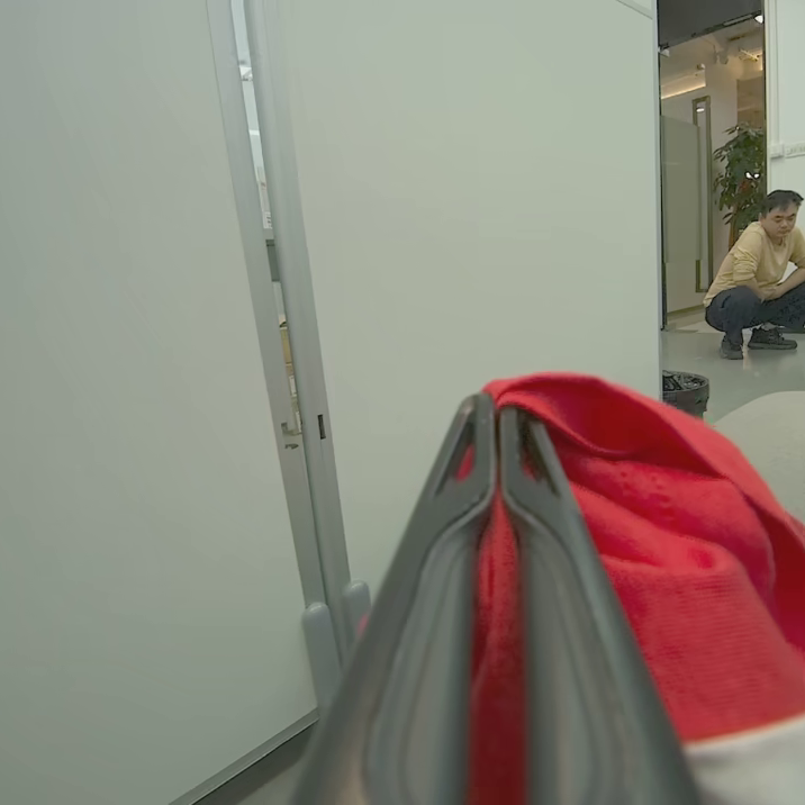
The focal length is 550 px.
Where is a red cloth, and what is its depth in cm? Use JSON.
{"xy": [716, 564], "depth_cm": 7.8}
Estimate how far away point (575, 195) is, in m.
1.130
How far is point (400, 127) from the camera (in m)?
0.819
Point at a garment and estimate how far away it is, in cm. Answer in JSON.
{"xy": [735, 311], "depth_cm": 330.1}
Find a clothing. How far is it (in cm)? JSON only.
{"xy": [756, 261], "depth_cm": 316.0}
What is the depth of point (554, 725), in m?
0.054
